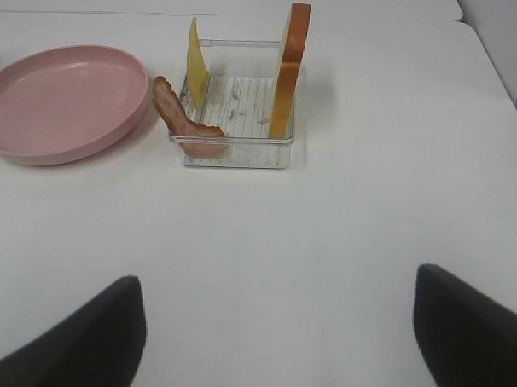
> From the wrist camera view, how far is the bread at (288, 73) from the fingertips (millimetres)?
345
